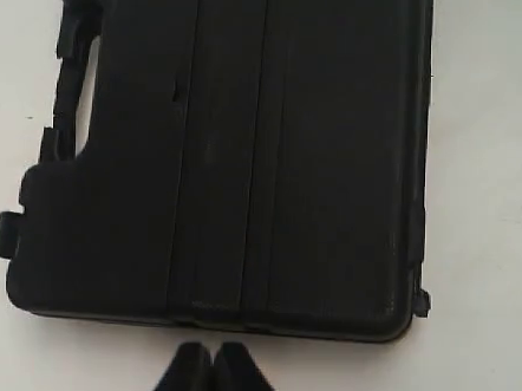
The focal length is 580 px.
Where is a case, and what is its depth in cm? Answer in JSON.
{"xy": [242, 193], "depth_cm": 28.5}
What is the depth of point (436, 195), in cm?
30.8
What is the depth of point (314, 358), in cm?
31.3
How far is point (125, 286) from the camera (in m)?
0.297
